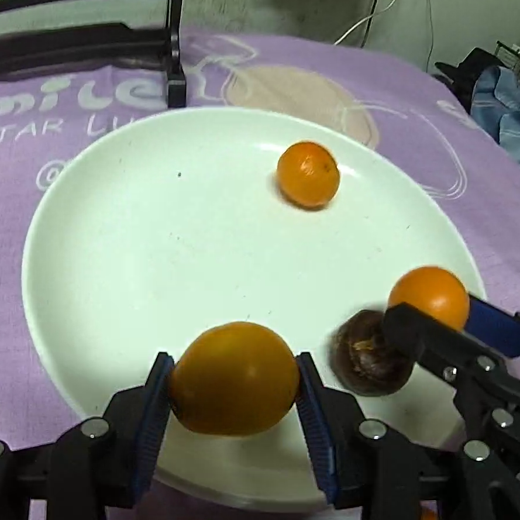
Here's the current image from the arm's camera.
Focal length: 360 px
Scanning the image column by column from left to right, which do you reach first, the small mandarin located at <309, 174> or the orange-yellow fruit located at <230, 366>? the orange-yellow fruit
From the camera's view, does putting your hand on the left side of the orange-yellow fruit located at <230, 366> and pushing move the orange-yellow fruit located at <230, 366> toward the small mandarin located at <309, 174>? yes
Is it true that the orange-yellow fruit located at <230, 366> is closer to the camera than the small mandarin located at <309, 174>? yes
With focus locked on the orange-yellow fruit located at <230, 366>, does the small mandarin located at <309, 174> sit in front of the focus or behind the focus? behind the focus
